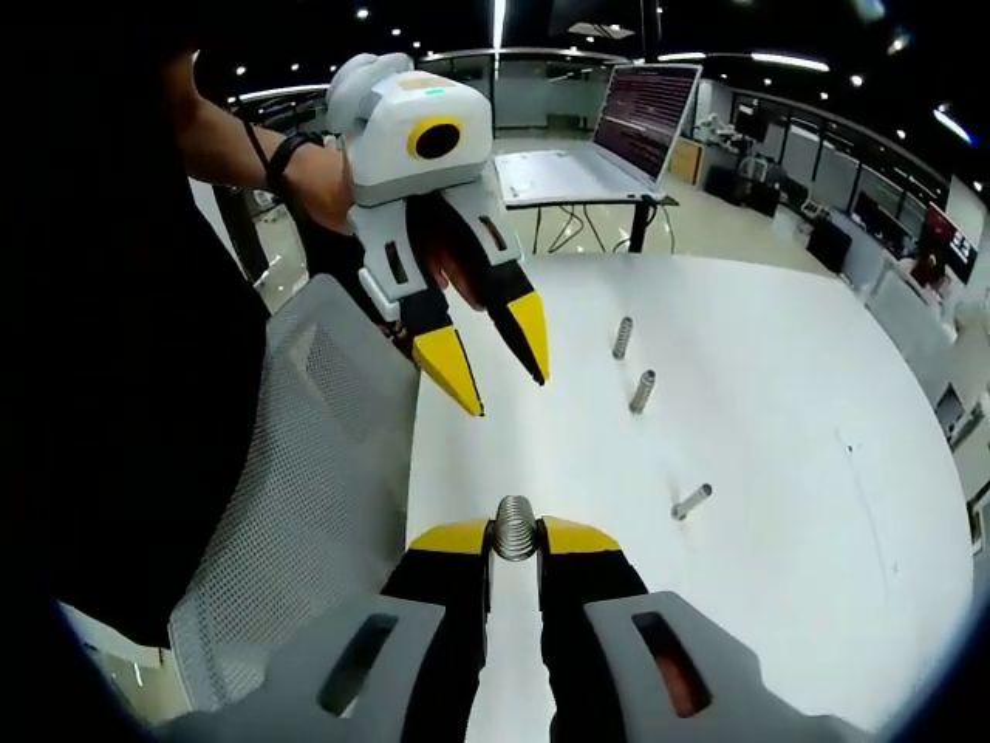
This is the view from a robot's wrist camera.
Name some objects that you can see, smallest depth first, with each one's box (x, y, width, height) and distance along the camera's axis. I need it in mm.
1. black wristband: [266, 132, 57, 69], 164 mm
2. gray mesh chair: [169, 276, 250, 434], 214 mm

